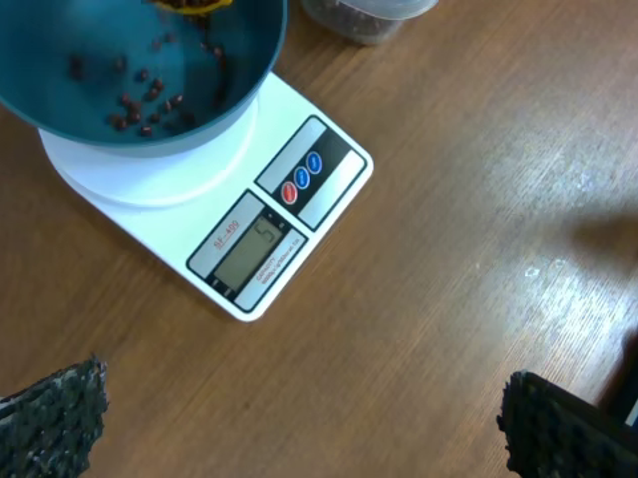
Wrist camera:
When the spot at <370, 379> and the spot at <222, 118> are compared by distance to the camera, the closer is the spot at <222, 118>.
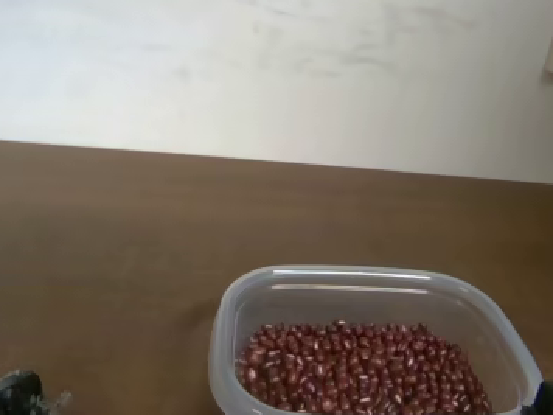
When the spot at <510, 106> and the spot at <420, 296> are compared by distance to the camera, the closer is the spot at <420, 296>.
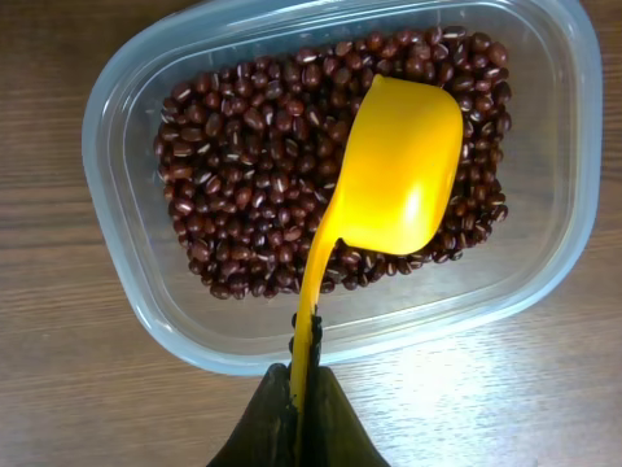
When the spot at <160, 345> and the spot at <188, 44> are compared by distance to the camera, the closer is the spot at <188, 44>.
